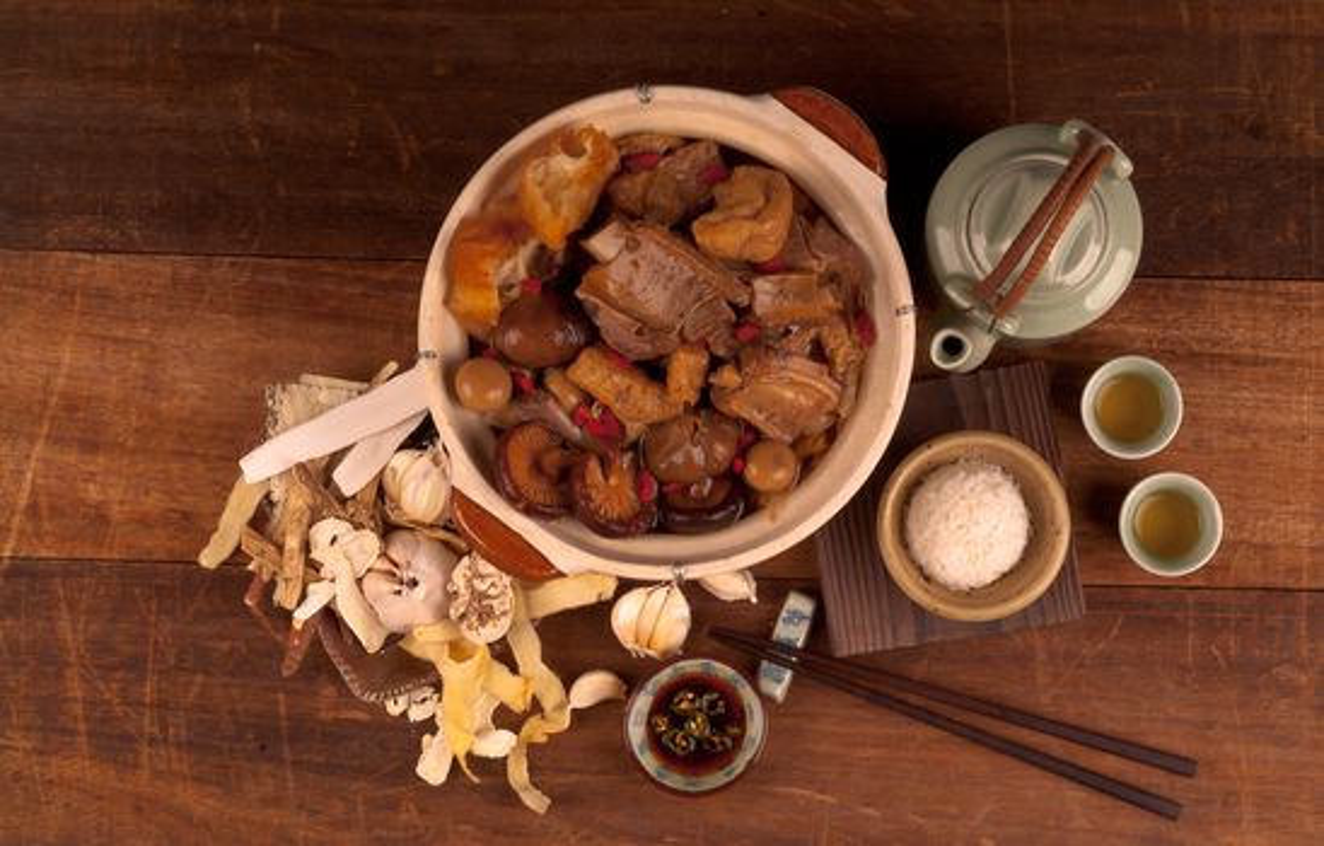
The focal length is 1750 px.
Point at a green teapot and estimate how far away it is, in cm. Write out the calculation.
Location: (1001, 216)
Endpoints: (941, 366), (1100, 134)
Apparent size = sqrt((1100 - 941)**2 + (366 - 134)**2) = 281 px
Actual size ~ 13.2 cm
Depth = focal length * actual size / apparent size = 1750 * 13.2 / 281 = 82.2 cm
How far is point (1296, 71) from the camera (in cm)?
89.8
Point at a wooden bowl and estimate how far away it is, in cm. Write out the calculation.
Location: (1040, 528)
Endpoints: (878, 528), (1069, 525)
Apparent size = sqrt((1069 - 878)**2 + (528 - 525)**2) = 191 px
Actual size ~ 9.2 cm
Depth = focal length * actual size / apparent size = 1750 * 9.2 / 191 = 84.3 cm
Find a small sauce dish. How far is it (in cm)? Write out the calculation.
Location: (694, 726)
Endpoints: (626, 743), (762, 711)
Apparent size = sqrt((762 - 626)**2 + (743 - 711)**2) = 140 px
Actual size ~ 7.0 cm
Depth = focal length * actual size / apparent size = 1750 * 7.0 / 140 = 87.5 cm
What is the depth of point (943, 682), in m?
0.906
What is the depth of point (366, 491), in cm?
88.2
